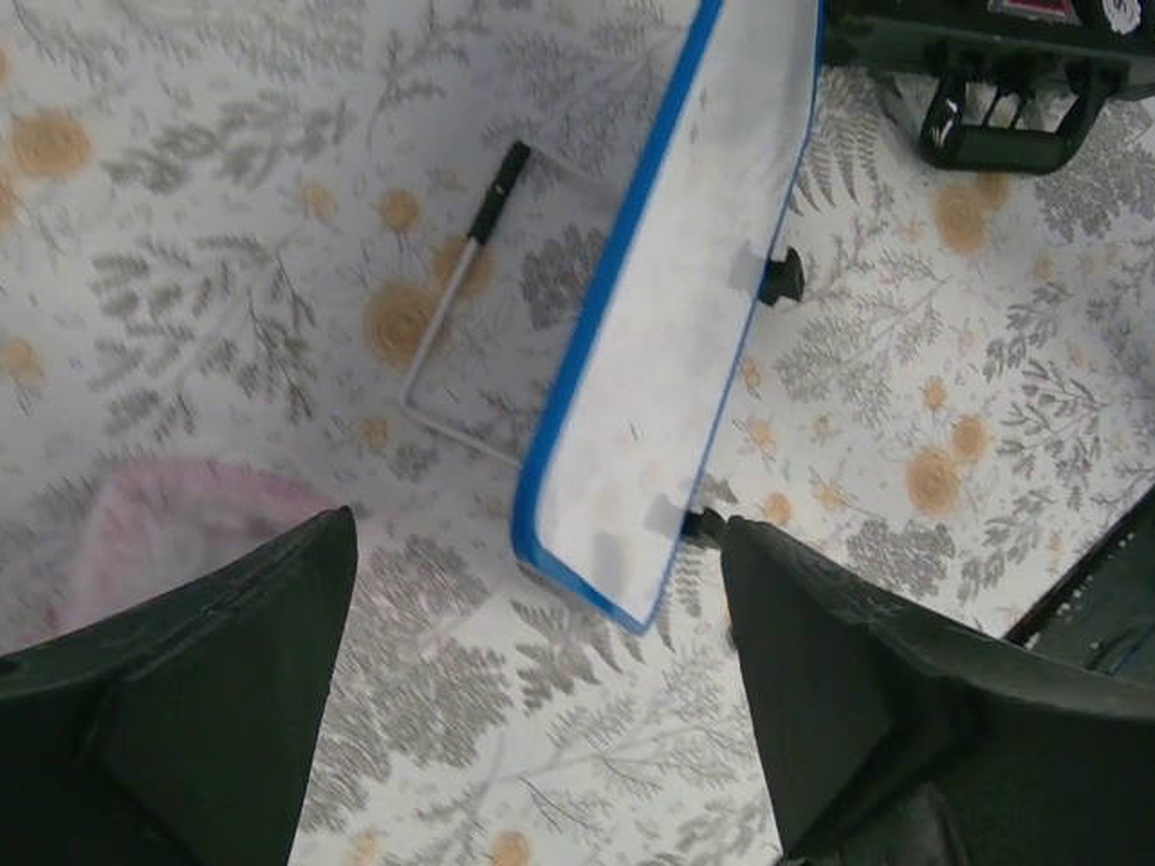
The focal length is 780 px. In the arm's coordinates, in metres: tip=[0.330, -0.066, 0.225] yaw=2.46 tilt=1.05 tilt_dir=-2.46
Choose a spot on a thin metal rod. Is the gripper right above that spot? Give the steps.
Thin metal rod: pixel (437, 322)
Going straight down, the gripper lands at: (377, 544)
Error right in the picture ≈ 0.023 m
Error up in the picture ≈ 0.104 m
Picture right, in the arm's axes = (cos(yaw), sin(yaw)) = (cos(2.46), sin(2.46)) = (-0.777, 0.630)
Picture up, in the arm's axes = (-sin(yaw), cos(yaw)) = (-0.630, -0.777)
Move = error right · picture right + error up · picture up = 0.023 · (-0.777, 0.630) + 0.104 · (-0.630, -0.777) = (-0.083, -0.066) m
Target = tip + move = (0.330, -0.066) + (-0.083, -0.066) = (0.247, -0.132) m
Length of the move = √((-0.083)² + (-0.066)²) = 0.106 m
Lined up (within 0.02 m)? 0.106 ≥ 0.02, so no
